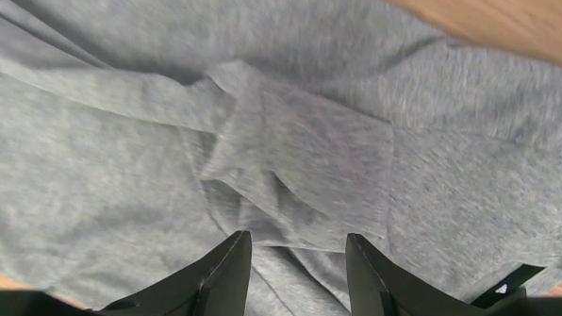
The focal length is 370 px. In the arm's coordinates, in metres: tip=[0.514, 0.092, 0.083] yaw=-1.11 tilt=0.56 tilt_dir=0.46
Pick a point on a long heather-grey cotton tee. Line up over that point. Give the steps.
Long heather-grey cotton tee: pixel (187, 107)
Spot straight below the gripper: (297, 204)
Gap right in the picture ≈ -0.049 m
Gap up in the picture ≈ 0.049 m
Picture right, in the arm's axes = (cos(yaw), sin(yaw)) = (cos(-1.11), sin(-1.11)) = (0.445, -0.896)
Picture up, in the arm's axes = (-sin(yaw), cos(yaw)) = (0.896, 0.445)
Move = gap right * picture right + gap up * picture up = -0.049 * (0.445, -0.896) + 0.049 * (0.896, 0.445) = (0.022, 0.066) m
Target = tip + move = (0.514, 0.092) + (0.022, 0.066) = (0.536, 0.158) m
Distance to move = sqrt(0.022^2 + 0.066^2) = 0.070 m
Lined up already (within 0.02 m)? 0.070 >= 0.02, so no
